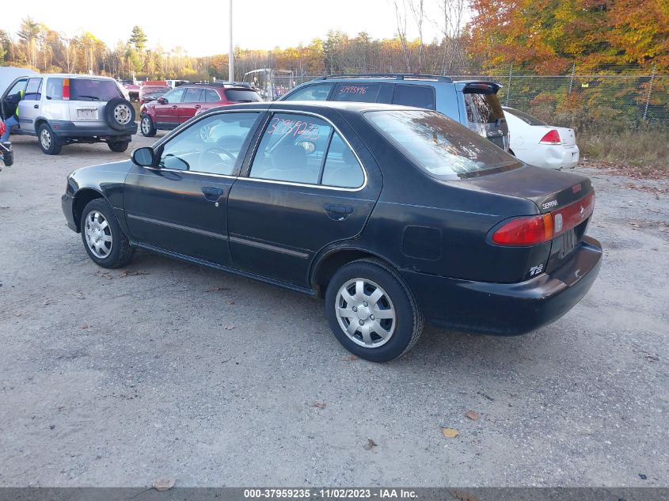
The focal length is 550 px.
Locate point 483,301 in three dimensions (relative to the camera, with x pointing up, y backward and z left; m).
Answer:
(-0.30, -3.20, -0.87)

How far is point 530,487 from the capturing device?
259cm

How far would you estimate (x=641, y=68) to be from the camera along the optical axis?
16.4 m

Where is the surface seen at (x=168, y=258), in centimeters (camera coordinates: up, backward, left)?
(-8, -536, 162)

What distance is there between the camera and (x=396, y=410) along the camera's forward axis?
319 cm

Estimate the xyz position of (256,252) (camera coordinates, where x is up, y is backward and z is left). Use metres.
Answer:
(-0.02, -4.17, 0.60)

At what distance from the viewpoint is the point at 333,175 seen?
3.76m

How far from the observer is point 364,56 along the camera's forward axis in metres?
30.7

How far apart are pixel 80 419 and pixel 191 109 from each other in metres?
14.8

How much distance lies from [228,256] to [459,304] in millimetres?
1958

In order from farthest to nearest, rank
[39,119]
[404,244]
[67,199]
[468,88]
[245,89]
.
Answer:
1. [245,89]
2. [39,119]
3. [468,88]
4. [67,199]
5. [404,244]

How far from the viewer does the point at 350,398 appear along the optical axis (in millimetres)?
3309

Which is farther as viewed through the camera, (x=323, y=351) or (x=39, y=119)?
(x=39, y=119)

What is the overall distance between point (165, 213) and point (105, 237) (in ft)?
3.33

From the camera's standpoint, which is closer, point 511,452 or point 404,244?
point 511,452

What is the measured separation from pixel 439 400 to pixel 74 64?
8391cm

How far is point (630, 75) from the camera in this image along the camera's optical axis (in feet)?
53.4

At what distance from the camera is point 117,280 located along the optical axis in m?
5.18

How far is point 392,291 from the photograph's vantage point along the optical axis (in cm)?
346

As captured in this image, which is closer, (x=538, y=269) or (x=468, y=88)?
(x=538, y=269)

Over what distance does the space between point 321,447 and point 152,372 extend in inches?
52.5

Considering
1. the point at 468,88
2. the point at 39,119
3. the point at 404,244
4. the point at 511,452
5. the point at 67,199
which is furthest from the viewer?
the point at 39,119

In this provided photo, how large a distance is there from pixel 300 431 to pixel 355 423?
31 cm
